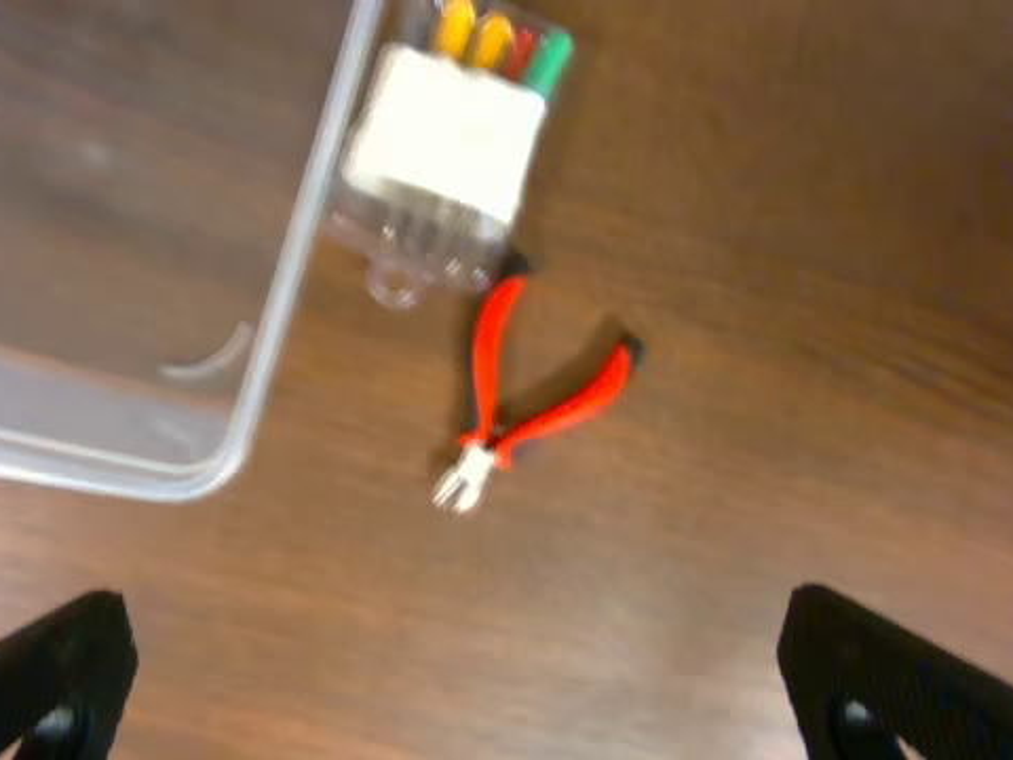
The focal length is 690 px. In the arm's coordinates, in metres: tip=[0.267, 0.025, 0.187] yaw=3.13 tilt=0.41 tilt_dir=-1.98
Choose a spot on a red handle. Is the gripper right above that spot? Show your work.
Red handle: at (594, 400)
Spot straight below the gripper: (381, 424)
Gap right in the picture: about 0.094 m
Gap up in the picture: about 0.010 m
Picture right, in the arm's axes = (cos(yaw), sin(yaw)) = (cos(3.13), sin(3.13)) = (-1.000, 0.012)
Picture up, in the arm's axes = (-sin(yaw), cos(yaw)) = (-0.012, -1.000)
Move = gap right * picture right + gap up * picture up = 0.094 * (-1.000, 0.012) + 0.010 * (-0.012, -1.000) = (-0.094, -0.009) m
Goal = tip + move = (0.267, 0.025) + (-0.094, -0.009) = (0.173, 0.016) m
Distance to move = sqrt((-0.094)^2 + (-0.009)^2) = 0.094 m
Lined up (within 0.02 m)? 0.094 >= 0.02, so no
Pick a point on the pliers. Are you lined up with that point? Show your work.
Pliers: at (490, 444)
Spot straight below the gripper: (381, 424)
Gap right in the picture: about 0.047 m
Gap up in the picture: about -0.009 m
Picture right, in the arm's axes = (cos(yaw), sin(yaw)) = (cos(3.13), sin(3.13)) = (-1.000, 0.012)
Picture up, in the arm's axes = (-sin(yaw), cos(yaw)) = (-0.012, -1.000)
Move = gap right * picture right + gap up * picture up = 0.047 * (-1.000, 0.012) + (-0.009) * (-0.012, -1.000) = (-0.047, 0.010) m
Goal = tip + move = (0.267, 0.025) + (-0.047, 0.010) = (0.220, 0.035) m
Distance to move = sqrt((-0.047)^2 + 0.010^2) = 0.048 m
Lined up (within 0.02 m)? 0.048 >= 0.02, so no
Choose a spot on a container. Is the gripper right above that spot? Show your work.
Container: at (64, 155)
Spot straight below the gripper: (381, 424)
Gap right in the picture: about -0.122 m
Gap up in the picture: about 0.106 m
Picture right, in the arm's axes = (cos(yaw), sin(yaw)) = (cos(3.13), sin(3.13)) = (-1.000, 0.012)
Picture up, in the arm's axes = (-sin(yaw), cos(yaw)) = (-0.012, -1.000)
Move = gap right * picture right + gap up * picture up = -0.122 * (-1.000, 0.012) + 0.106 * (-0.012, -1.000) = (0.121, -0.107) m
Goal = tip + move = (0.267, 0.025) + (0.121, -0.107) = (0.388, -0.082) m
Distance to move = sqrt(0.121^2 + (-0.107)^2) = 0.162 m
Lined up (within 0.02 m)? 0.162 >= 0.02, so no
